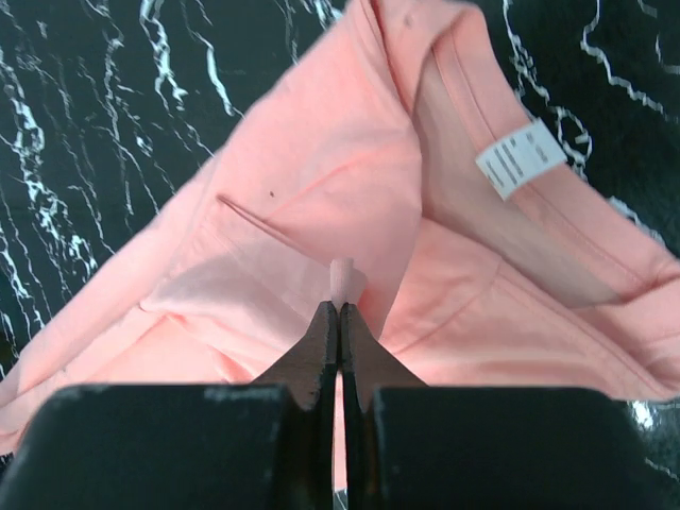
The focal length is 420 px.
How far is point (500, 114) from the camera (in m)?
0.196
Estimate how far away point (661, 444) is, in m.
0.192
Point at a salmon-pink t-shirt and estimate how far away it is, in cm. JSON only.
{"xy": [537, 287], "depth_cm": 19.8}
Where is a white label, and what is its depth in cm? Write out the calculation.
Position in the image: (527, 153)
Edge pixels: (506, 136), (533, 177)
Size in the image = √((533 − 506)² + (177 − 136)²) = 49 px
Real size ≈ 2.3 cm
Distance = focal length × real size ÷ size in the image = 420 × 2.3 ÷ 49 = 19.7 cm
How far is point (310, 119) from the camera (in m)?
0.240
